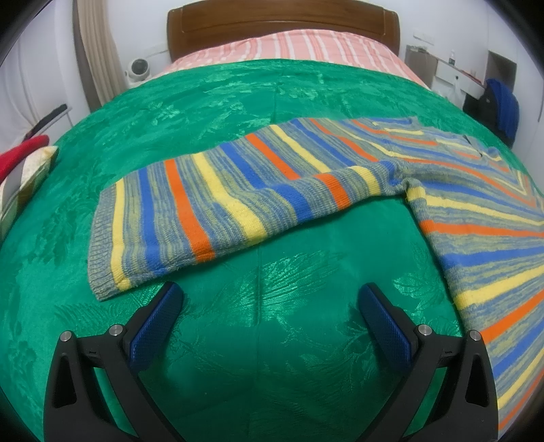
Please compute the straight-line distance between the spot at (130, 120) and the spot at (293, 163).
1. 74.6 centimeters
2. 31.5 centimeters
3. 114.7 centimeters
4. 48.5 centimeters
2
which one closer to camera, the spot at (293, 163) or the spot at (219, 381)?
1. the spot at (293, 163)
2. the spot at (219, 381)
2
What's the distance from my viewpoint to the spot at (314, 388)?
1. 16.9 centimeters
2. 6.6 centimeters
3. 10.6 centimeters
2
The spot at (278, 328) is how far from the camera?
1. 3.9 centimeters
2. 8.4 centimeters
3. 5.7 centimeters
2
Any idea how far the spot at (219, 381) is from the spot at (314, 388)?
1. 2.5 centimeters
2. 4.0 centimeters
2
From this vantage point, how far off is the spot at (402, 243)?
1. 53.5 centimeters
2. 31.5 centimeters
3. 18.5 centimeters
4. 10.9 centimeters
4
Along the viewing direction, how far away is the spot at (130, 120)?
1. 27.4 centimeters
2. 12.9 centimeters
1
